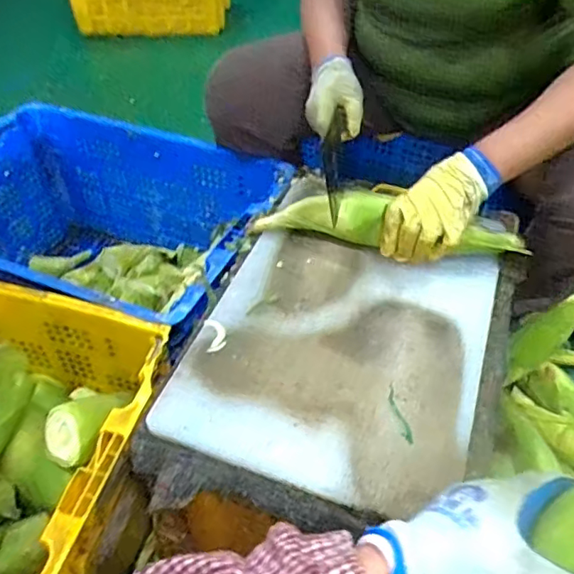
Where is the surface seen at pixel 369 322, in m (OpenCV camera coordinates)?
(0.103, 0.044, 0.688)

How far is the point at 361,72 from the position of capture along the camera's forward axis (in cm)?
95.5

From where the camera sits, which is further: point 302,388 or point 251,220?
point 251,220

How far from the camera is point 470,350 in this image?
2.112 feet

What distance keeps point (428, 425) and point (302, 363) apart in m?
0.155

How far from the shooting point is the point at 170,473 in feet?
1.827

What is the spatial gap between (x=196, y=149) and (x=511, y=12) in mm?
655

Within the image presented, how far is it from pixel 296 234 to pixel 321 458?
341mm

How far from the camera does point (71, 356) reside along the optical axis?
31.97 inches

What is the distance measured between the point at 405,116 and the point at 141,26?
6.432ft

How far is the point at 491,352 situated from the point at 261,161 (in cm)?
54.2

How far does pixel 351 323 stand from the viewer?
68.5 centimetres

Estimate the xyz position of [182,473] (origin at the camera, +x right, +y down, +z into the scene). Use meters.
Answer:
(-0.105, 0.187, 0.553)

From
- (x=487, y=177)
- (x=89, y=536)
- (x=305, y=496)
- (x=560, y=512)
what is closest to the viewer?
(x=560, y=512)

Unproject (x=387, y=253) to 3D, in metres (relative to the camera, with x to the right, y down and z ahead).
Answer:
(0.132, -0.044, 0.727)

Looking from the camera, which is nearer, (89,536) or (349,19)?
(89,536)

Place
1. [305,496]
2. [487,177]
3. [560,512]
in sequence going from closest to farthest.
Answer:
[560,512], [305,496], [487,177]

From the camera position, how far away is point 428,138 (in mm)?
1015

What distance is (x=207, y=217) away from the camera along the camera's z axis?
1229 millimetres

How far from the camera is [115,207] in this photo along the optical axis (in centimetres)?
128.9

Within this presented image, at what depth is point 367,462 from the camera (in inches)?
21.28

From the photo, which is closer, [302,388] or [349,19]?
[302,388]

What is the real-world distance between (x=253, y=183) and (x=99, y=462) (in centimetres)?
61.1
